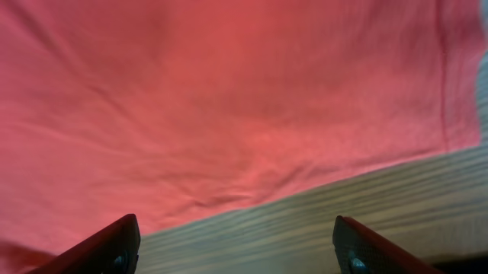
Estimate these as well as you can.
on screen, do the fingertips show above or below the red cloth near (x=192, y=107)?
Below
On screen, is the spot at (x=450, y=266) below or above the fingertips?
Below
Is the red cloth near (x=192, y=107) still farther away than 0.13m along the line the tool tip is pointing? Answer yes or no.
No
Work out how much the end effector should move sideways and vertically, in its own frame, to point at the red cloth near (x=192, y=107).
0.027m left; 0.029m up
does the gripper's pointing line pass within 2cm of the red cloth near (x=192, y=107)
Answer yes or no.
No
